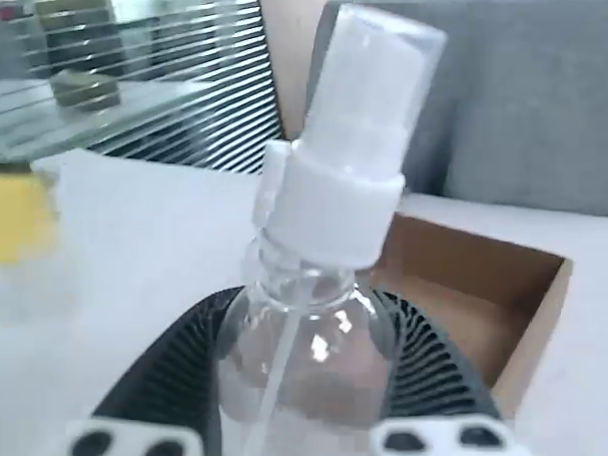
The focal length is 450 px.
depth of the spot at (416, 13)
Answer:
45.5 cm
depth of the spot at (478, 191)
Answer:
50.0 cm
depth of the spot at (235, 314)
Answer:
10.7 cm
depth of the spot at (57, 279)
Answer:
44.2 cm
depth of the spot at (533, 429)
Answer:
25.5 cm
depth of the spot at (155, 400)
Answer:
8.5 cm
